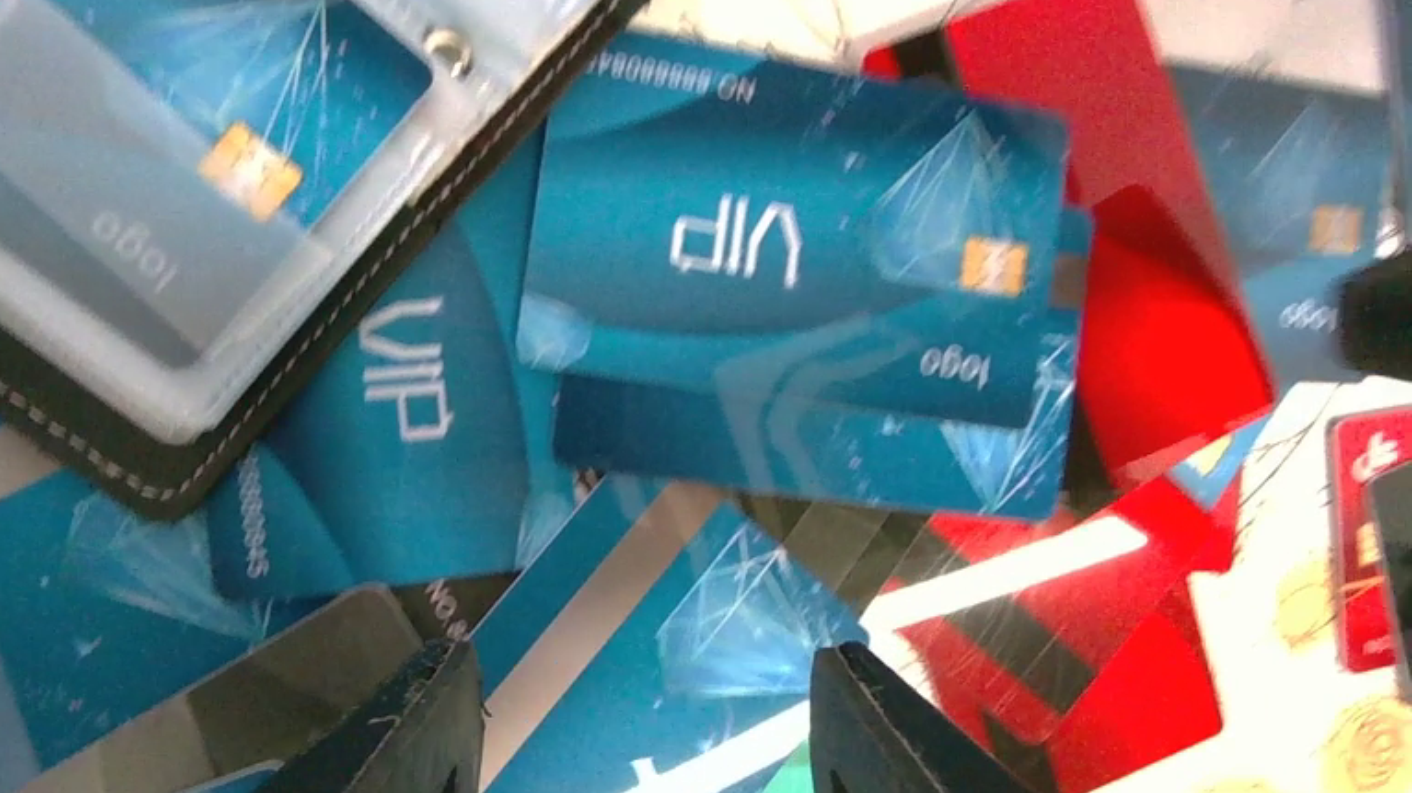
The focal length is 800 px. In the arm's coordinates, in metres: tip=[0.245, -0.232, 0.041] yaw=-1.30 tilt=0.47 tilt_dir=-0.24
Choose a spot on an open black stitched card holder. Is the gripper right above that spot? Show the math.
Open black stitched card holder: at (35, 197)
Spot straight below the gripper: (604, 612)
Error right in the picture ≈ -0.073 m
Error up in the picture ≈ 0.061 m
Picture right, in the arm's axes = (cos(yaw), sin(yaw)) = (cos(-1.30), sin(-1.30)) = (0.267, -0.964)
Picture up, in the arm's axes = (-sin(yaw), cos(yaw)) = (0.964, 0.267)
Move = error right × picture right + error up × picture up = -0.073 × (0.267, -0.964) + 0.061 × (0.964, 0.267) = (0.039, 0.087) m
Goal = tip + move = (0.245, -0.232) + (0.039, 0.087) = (0.284, -0.145) m
Length of the move = √(0.039² + 0.087²) = 0.095 m
Lined up (within 0.02 m)? 0.095 ≥ 0.02, so no
